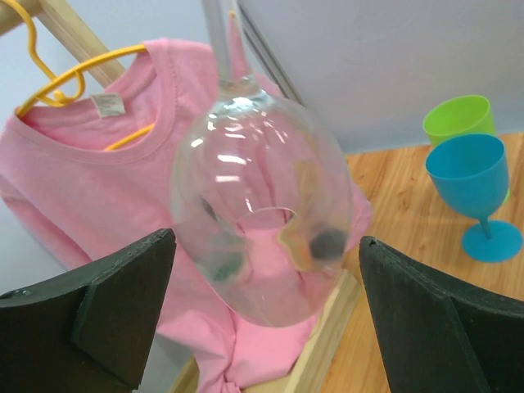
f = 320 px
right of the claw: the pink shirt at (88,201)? no
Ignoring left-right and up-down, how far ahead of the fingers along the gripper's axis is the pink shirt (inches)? Roughly 7.2in ahead of the tips.
